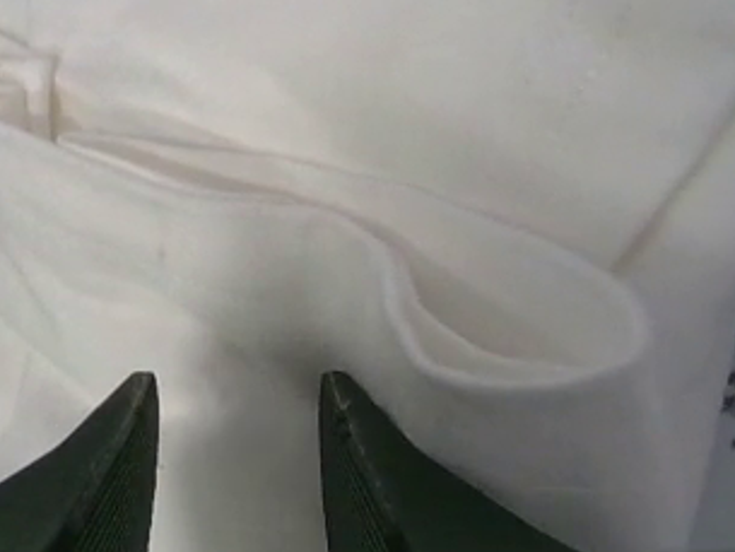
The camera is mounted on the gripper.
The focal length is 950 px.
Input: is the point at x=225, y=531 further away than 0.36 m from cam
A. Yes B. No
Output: B. No
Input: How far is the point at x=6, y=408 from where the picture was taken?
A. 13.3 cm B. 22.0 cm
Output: B. 22.0 cm
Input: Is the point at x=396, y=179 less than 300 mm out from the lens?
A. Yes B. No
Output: A. Yes
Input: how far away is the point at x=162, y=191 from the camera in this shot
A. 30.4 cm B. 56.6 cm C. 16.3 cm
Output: C. 16.3 cm
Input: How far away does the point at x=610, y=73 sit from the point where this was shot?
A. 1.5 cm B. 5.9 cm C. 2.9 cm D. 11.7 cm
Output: D. 11.7 cm
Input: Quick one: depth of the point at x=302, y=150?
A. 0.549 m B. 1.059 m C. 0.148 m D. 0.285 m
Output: C. 0.148 m
